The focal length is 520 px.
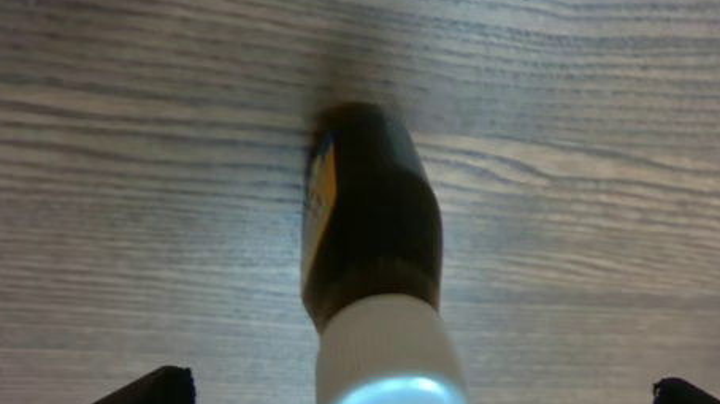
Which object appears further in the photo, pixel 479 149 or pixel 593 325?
pixel 593 325

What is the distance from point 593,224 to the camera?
0.214 m

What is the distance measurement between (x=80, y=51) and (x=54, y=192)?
0.052m

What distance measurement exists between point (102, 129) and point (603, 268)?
20.9cm

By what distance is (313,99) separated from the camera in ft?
0.591

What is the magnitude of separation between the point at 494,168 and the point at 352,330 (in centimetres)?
11.8

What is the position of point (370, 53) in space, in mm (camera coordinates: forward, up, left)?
(174, 50, -4)

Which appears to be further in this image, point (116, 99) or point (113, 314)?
point (113, 314)

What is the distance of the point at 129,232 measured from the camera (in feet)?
0.656

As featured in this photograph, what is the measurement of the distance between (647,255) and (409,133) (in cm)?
13.0

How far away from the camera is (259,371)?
0.239 meters

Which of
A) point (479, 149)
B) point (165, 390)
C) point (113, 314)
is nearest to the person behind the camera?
point (165, 390)

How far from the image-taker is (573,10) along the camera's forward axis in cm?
17.1

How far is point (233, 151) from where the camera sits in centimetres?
18.7

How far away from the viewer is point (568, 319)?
0.240 metres

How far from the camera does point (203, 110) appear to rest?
180mm

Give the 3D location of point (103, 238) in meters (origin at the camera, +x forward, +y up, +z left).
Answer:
(0.201, -0.014, 0.093)

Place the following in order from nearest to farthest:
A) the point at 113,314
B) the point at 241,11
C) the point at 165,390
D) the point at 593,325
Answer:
1. the point at 165,390
2. the point at 241,11
3. the point at 113,314
4. the point at 593,325

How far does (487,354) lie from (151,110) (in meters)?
0.181

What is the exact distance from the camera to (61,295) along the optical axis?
0.211m

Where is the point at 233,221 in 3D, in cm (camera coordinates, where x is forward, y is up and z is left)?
(20.1, -0.7, 4.7)

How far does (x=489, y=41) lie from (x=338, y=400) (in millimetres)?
131

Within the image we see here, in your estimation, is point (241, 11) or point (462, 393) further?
point (241, 11)
